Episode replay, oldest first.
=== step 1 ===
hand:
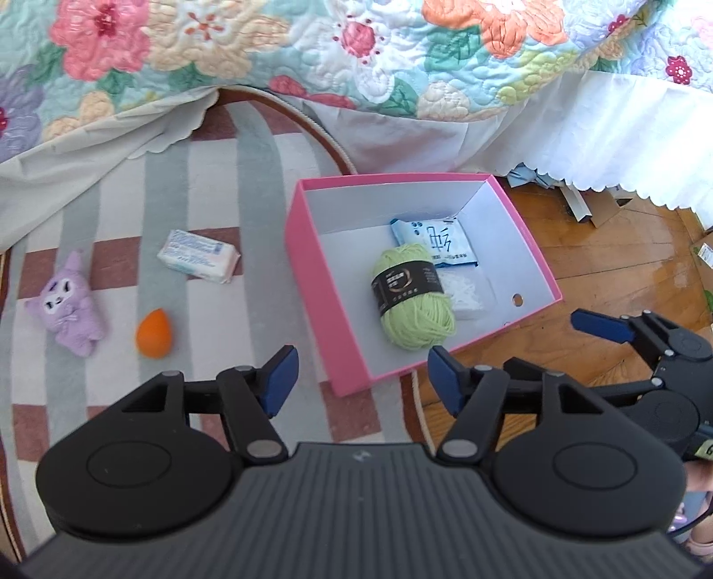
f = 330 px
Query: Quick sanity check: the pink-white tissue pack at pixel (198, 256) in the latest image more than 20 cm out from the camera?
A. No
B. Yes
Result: B. Yes
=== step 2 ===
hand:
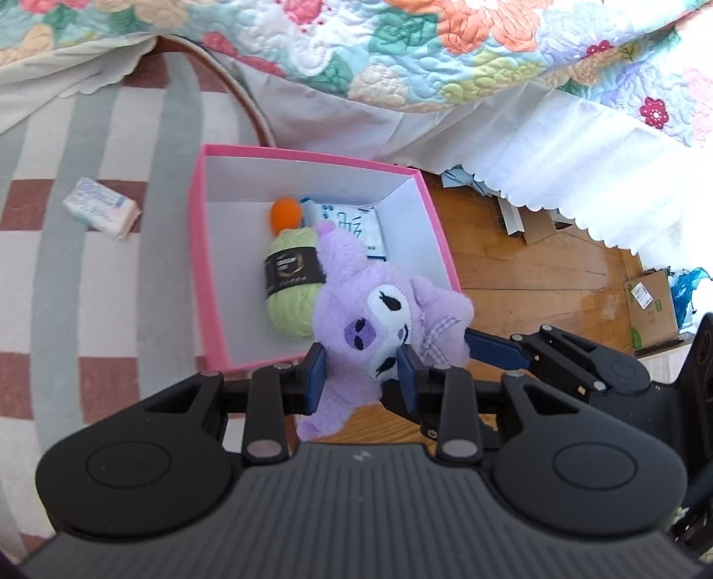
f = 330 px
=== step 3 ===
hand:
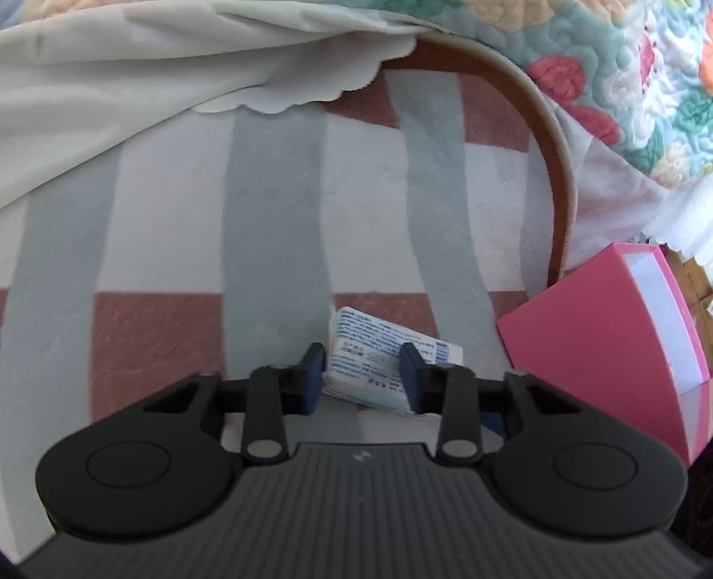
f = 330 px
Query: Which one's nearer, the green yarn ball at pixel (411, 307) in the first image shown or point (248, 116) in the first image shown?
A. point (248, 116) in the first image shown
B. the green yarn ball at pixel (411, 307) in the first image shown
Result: B. the green yarn ball at pixel (411, 307) in the first image shown
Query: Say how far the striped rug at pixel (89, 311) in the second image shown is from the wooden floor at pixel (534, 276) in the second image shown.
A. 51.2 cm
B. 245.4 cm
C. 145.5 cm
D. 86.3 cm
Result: D. 86.3 cm
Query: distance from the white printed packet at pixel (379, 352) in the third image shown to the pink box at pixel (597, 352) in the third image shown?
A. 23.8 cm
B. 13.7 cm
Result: B. 13.7 cm
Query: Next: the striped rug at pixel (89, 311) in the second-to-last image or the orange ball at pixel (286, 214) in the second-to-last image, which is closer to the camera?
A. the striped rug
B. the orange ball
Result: A. the striped rug
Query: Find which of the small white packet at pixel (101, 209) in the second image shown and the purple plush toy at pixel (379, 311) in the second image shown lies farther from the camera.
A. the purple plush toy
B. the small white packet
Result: B. the small white packet
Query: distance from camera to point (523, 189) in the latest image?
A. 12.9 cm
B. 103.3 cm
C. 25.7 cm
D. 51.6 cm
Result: C. 25.7 cm
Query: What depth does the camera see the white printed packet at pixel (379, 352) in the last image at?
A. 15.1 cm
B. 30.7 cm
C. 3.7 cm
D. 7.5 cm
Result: A. 15.1 cm
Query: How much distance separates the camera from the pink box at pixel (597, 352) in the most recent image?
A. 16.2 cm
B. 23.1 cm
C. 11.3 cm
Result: A. 16.2 cm
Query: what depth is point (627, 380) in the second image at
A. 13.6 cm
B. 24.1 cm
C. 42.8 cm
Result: A. 13.6 cm
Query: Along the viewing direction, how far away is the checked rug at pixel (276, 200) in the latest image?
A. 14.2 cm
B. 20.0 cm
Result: B. 20.0 cm
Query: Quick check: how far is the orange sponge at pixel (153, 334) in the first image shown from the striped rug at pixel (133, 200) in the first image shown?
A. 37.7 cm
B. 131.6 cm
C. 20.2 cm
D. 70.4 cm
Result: C. 20.2 cm
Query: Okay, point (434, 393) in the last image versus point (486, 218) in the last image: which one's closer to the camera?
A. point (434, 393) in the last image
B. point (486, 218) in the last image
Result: A. point (434, 393) in the last image
